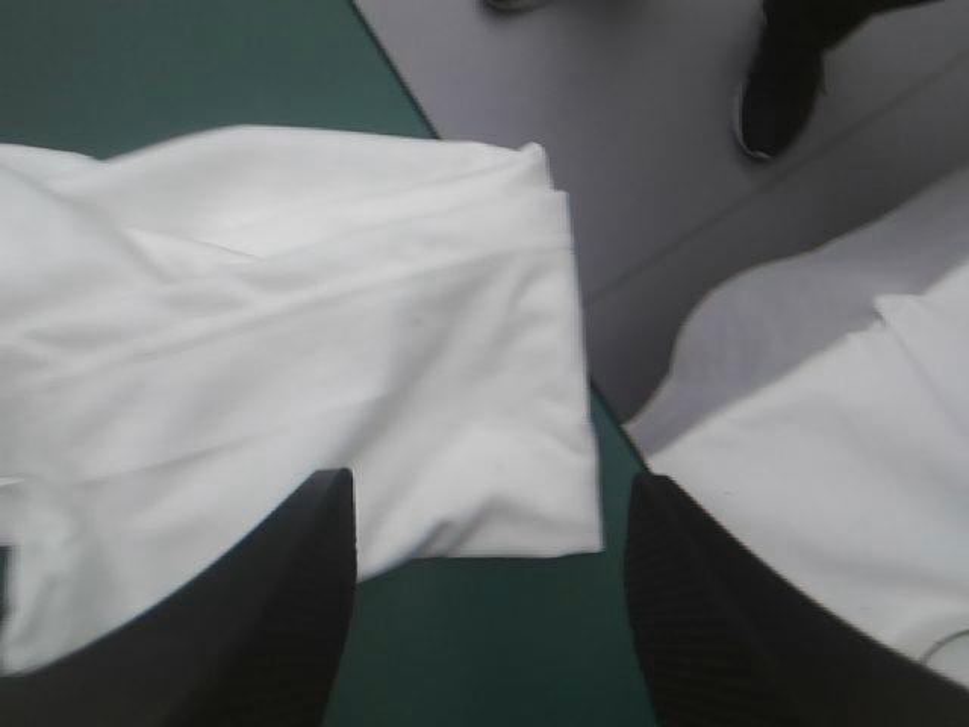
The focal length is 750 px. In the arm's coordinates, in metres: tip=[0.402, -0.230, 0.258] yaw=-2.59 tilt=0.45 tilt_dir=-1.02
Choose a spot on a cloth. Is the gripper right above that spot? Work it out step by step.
Cloth: at (244, 311)
Spot straight below the gripper: (484, 451)
Offset right in the image ≈ -0.095 m
Offset up in the image ≈ 0.052 m
Image right, in the arm's axes = (cos(yaw), sin(yaw)) = (cos(-2.59), sin(-2.59)) = (-0.852, -0.524)
Image up, in the arm's axes = (-sin(yaw), cos(yaw)) = (0.524, -0.852)
Move = offset right * image right + offset up * image up = -0.095 * (-0.852, -0.524) + 0.052 * (0.524, -0.852) = (0.108, 0.005) m
Target = tip + move = (0.402, -0.230) + (0.108, 0.005) = (0.510, -0.225) m
Distance to move = sqrt(0.108^2 + 0.005^2) = 0.108 m
Lined up (within 0.02 m)? 0.108 >= 0.02, so no
